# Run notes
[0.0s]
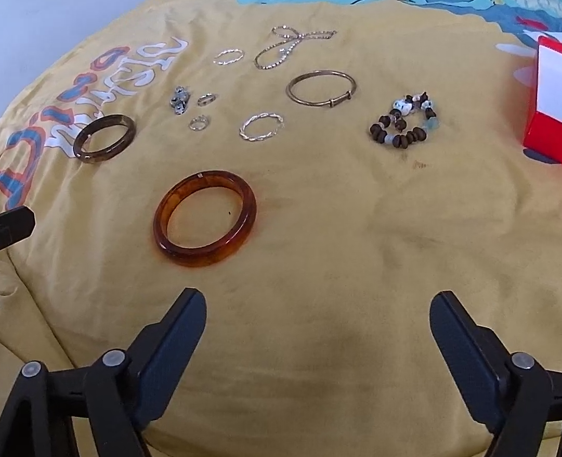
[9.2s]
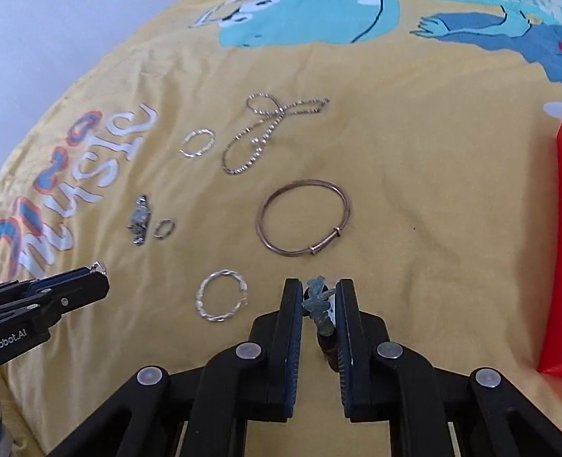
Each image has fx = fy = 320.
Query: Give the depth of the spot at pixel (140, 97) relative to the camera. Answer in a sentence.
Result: I'd say 43.0 cm.
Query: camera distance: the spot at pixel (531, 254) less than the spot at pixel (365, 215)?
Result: yes
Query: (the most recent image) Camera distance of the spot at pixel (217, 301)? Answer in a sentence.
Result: It's about 21.4 cm away.
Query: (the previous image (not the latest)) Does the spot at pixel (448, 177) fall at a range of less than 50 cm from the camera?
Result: yes
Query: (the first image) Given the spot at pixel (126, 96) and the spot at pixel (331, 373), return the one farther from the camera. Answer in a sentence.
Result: That would be the spot at pixel (126, 96).
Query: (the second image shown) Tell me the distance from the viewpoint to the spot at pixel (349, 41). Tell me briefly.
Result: Depth: 35.7 cm.
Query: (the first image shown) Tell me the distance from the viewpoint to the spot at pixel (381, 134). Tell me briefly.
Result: Looks like 23.2 cm.
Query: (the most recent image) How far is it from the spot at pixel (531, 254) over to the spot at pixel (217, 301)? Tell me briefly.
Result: Around 21.3 cm.
